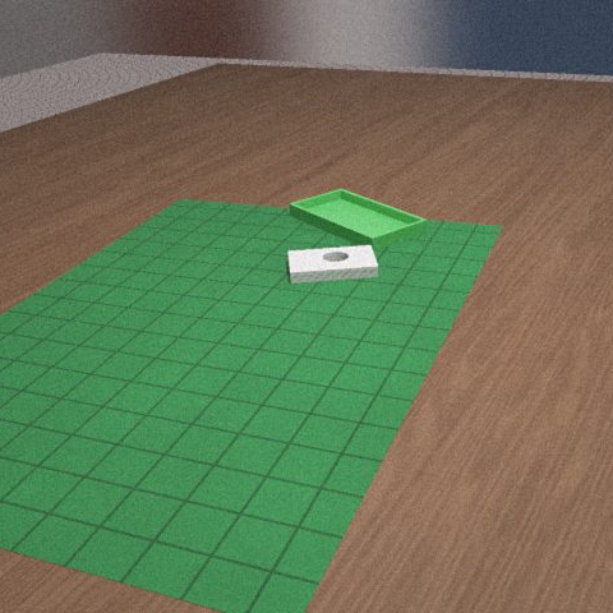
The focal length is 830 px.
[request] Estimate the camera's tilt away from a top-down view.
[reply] Roughly 64°
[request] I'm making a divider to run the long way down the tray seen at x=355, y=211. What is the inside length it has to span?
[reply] Roughly 103 millimeters
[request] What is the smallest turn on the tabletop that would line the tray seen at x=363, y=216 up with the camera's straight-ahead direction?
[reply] Roughly 35°
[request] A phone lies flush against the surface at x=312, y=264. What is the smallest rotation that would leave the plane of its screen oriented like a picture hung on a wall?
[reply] Roughly 88°
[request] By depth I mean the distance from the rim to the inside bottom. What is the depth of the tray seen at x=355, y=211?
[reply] Roughly 8 millimeters
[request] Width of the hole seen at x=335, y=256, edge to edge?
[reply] Roughly 19 millimeters
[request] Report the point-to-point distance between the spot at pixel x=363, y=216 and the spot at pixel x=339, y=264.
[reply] Roughly 115 millimeters
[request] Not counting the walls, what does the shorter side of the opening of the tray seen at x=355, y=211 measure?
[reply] Roughly 50 millimeters
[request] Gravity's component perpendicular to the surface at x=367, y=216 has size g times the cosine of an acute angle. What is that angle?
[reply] Roughly 2°
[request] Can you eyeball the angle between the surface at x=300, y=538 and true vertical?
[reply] Roughly 90°
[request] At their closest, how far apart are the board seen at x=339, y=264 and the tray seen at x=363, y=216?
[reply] Roughly 8 millimeters
